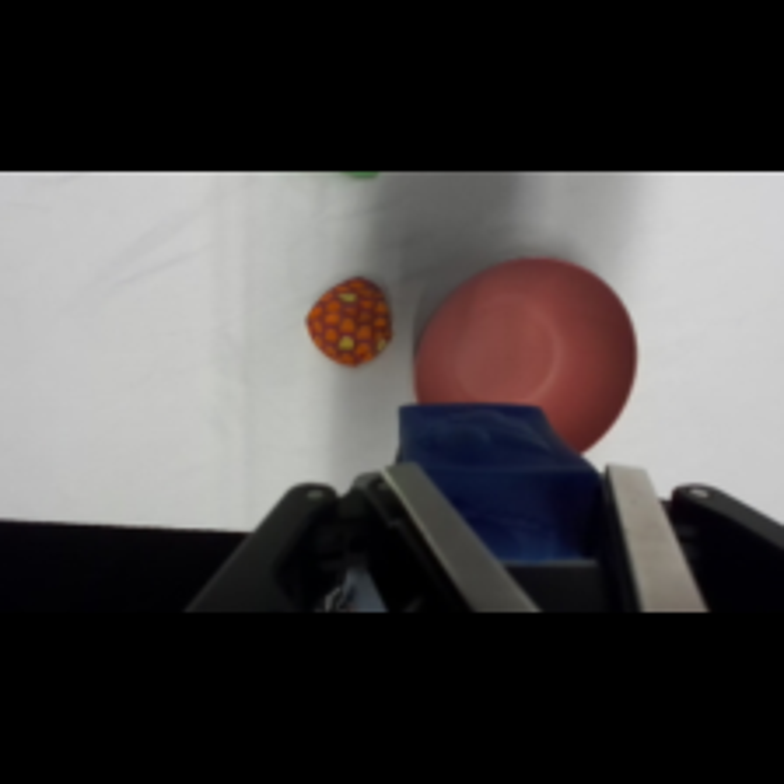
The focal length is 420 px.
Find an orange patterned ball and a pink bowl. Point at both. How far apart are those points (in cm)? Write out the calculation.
Orange patterned ball: at (351, 323), depth ≈ 33.0 cm
Pink bowl: at (530, 348), depth ≈ 38.8 cm
Offset in the image plane ≈ 15.8 cm
Depth offset = 38.8 - 33.0 = 5.8 cm
Total distance = √(offset in the image plane² + depth offset²) = √(15.8² + 5.8²) = 16.8 cm
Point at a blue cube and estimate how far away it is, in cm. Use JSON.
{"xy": [495, 477], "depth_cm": 11.8}
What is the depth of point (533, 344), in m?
0.39
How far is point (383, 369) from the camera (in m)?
0.40
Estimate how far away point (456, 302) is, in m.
0.35
